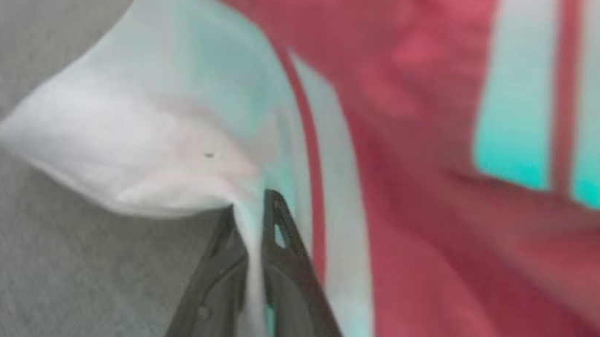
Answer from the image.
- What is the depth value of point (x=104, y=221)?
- Roughly 121 millimetres.
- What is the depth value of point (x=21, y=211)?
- Roughly 125 millimetres.
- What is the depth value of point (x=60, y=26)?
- Roughly 170 millimetres.
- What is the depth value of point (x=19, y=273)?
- Roughly 115 millimetres.
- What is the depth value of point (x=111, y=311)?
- Roughly 107 millimetres.
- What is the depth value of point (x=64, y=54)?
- Roughly 160 millimetres.
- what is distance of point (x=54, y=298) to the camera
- Roughly 110 millimetres.
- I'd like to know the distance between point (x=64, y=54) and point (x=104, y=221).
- approx 95 millimetres
